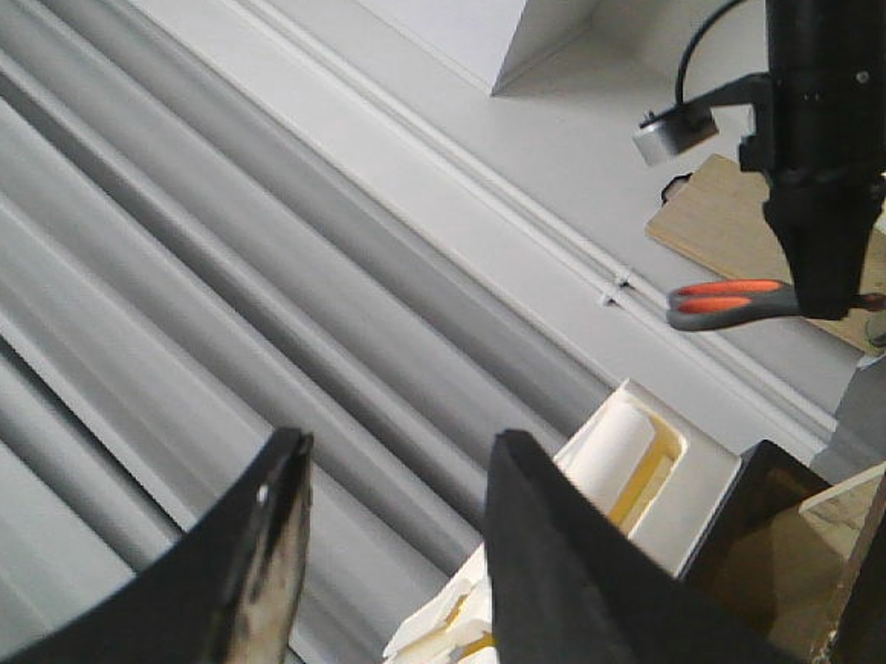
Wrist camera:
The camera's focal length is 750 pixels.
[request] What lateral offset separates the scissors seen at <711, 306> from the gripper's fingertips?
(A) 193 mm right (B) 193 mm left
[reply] A
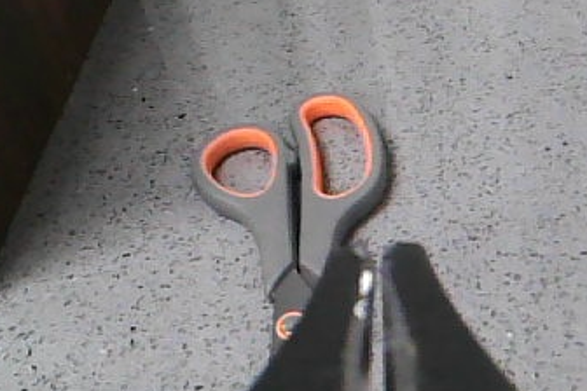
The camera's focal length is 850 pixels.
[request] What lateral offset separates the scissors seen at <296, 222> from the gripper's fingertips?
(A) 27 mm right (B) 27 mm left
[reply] B
